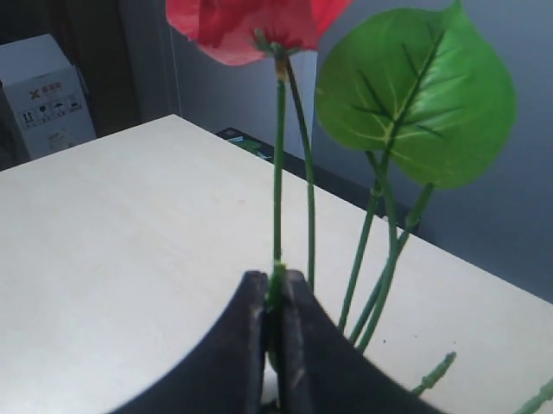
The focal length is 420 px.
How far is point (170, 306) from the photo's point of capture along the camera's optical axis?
0.37 meters

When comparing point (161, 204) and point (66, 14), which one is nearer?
point (161, 204)

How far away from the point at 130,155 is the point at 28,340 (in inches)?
11.69

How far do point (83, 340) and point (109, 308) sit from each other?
0.03 meters

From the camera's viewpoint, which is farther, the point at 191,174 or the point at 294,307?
the point at 191,174

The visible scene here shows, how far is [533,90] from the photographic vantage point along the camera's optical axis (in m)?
0.58

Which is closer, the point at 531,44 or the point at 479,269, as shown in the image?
the point at 479,269

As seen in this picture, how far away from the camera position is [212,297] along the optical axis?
1.256 feet

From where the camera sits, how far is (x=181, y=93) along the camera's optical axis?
4.323ft

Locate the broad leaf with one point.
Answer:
(415, 91)

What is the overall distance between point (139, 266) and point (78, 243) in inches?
3.06

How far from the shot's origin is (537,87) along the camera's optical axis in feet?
1.90

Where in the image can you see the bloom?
(251, 26)

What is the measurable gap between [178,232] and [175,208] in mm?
43

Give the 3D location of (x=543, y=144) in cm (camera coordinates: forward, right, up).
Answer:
(60.2, 37.5, 6.2)

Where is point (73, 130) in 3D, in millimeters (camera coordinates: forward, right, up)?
(1318, -619, 178)

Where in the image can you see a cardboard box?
(44,85)

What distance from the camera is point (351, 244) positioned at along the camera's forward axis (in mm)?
439

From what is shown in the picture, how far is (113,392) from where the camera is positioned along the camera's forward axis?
1.015 feet

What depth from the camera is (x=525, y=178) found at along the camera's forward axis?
2.097 feet
